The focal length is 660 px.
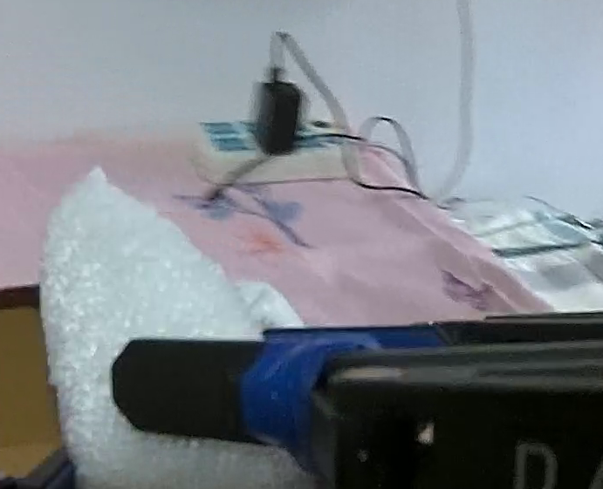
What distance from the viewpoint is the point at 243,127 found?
2.193ft

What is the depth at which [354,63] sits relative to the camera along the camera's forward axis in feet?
2.572

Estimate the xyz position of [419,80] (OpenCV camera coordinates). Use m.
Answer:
(0.162, -0.222, 0.854)

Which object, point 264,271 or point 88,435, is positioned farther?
point 264,271

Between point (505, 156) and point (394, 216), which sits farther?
point (505, 156)

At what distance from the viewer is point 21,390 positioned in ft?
0.983

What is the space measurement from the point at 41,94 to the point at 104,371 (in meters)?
0.548

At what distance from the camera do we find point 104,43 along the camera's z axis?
0.607 meters

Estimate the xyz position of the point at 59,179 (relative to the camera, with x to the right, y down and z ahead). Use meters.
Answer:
(-0.222, -0.062, 0.572)

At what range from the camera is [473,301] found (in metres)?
0.534

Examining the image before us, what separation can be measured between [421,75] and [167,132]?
0.359 m

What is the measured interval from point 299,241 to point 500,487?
1.612 feet

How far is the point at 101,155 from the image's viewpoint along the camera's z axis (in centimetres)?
62.3

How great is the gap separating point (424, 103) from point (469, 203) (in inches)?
7.36

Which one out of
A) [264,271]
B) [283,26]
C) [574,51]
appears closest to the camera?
[264,271]

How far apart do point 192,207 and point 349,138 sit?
20.5 cm

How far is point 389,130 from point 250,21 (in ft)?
0.776

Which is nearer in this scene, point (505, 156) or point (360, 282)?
point (360, 282)

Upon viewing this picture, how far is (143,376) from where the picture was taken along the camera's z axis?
11.9cm

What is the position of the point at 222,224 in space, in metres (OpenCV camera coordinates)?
(-0.068, -0.017, 0.559)

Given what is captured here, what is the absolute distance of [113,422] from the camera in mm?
124

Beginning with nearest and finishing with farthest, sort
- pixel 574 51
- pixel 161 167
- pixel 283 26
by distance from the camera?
pixel 161 167, pixel 283 26, pixel 574 51

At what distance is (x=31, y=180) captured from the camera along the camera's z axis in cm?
56.1
